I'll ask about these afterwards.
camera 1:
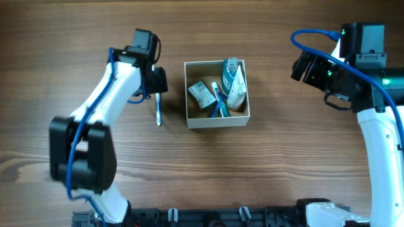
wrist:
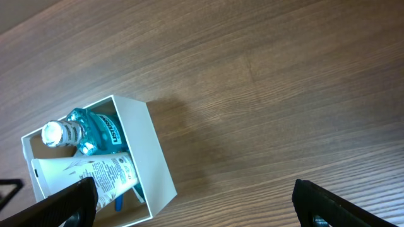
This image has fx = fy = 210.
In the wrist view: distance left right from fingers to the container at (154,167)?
left: 7.5cm
